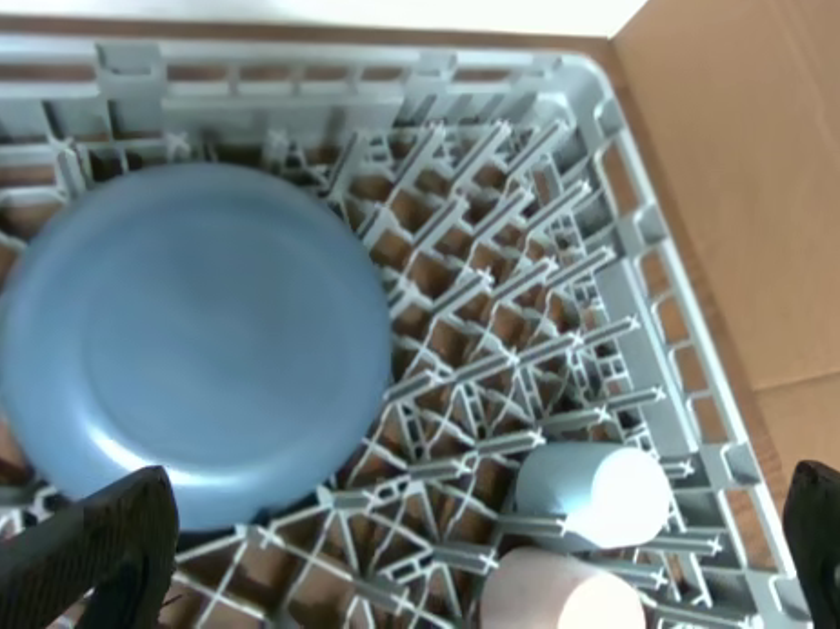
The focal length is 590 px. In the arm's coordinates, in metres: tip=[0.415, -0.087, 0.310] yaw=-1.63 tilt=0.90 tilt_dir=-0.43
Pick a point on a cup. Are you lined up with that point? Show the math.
Cup: pixel (550, 591)
Where the gripper would land if lowered straight down: (272, 533)
Error right in the image ≈ 0.149 m
Error up in the image ≈ -0.030 m
Image right, in the arm's axes = (cos(yaw), sin(yaw)) = (cos(-1.63), sin(-1.63)) = (-0.059, -0.998)
Image up, in the arm's axes = (-sin(yaw), cos(yaw)) = (0.998, -0.059)
Move = error right · image right + error up · image up = 0.149 · (-0.059, -0.998) + (-0.030) · (0.998, -0.059) = (-0.039, -0.147) m
New position = tip + move = (0.415, -0.087) + (-0.039, -0.147) = (0.376, -0.234) m
Length of the move = √((-0.039)² + (-0.147)²) = 0.152 m
Lined up (within 0.02 m)? 0.152 ≥ 0.02, so no
